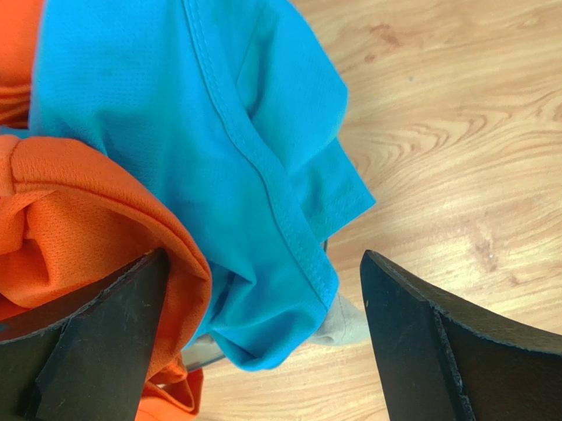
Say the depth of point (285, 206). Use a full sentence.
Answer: The range from the camera to point (285, 206) is 16.5cm.
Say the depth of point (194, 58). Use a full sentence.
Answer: The range from the camera to point (194, 58) is 15.4cm.
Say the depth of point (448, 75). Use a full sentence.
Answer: The range from the camera to point (448, 75) is 28.7cm.
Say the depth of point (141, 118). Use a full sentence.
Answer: The range from the camera to point (141, 118) is 14.8cm.
